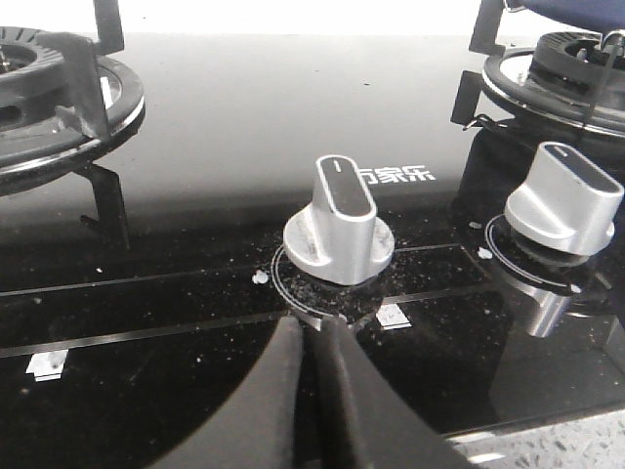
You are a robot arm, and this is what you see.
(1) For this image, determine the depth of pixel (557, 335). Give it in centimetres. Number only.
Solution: 17.2
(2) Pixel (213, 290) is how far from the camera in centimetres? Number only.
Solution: 17.9
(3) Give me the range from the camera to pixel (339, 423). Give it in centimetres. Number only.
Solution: 7.7
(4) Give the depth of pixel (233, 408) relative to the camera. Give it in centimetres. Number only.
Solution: 7.5
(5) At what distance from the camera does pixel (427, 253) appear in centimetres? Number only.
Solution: 20.5
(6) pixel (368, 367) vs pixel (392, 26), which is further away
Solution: pixel (392, 26)
